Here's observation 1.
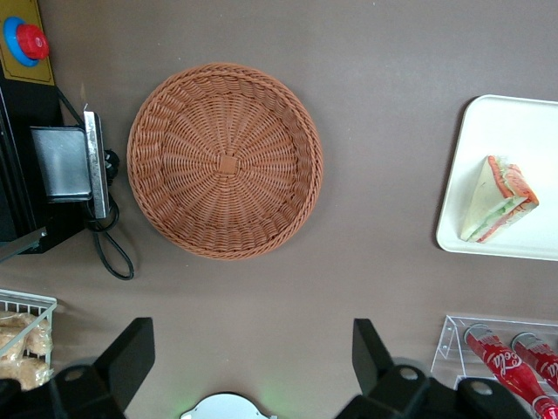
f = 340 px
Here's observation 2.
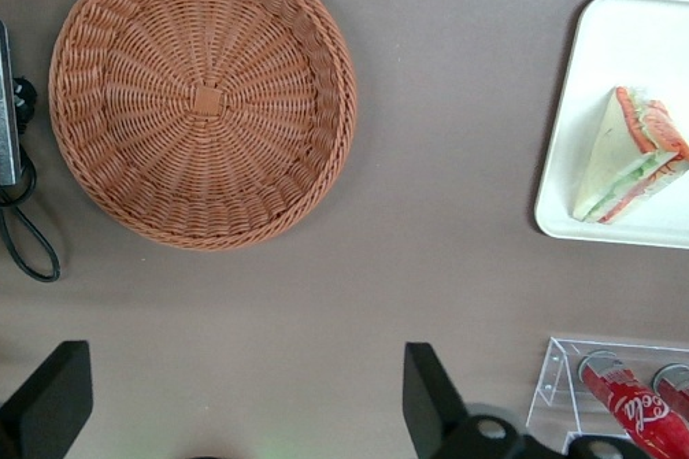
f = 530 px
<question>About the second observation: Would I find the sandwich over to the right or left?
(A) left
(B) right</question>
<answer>B</answer>
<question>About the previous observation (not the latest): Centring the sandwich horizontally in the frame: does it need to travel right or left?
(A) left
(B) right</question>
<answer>A</answer>
